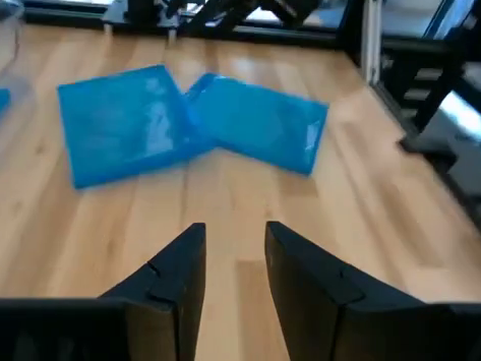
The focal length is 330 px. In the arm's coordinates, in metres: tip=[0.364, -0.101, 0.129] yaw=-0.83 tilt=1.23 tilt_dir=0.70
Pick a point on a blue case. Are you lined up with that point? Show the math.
Blue case: pixel (129, 121)
Spot straight below the gripper: below the image
Offset right in the image ≈ -0.084 m
Offset up in the image ≈ 0.243 m
Image right, in the arm's axes = (cos(yaw), sin(yaw)) = (cos(-0.83), sin(-0.83)) = (0.675, -0.738)
Image up, in the arm's axes = (-sin(yaw), cos(yaw)) = (0.738, 0.675)
Move = offset right · image right + offset up · image up = -0.084 · (0.675, -0.738) + 0.243 · (0.738, 0.675) = (0.123, 0.226) m
New position = tip + move = (0.364, -0.101) + (0.123, 0.226) = (0.487, 0.125) m
Length of the move = √(0.123² + 0.226²) = 0.257 m
Lined up (within 0.02 m)? 0.257 ≥ 0.02, so no
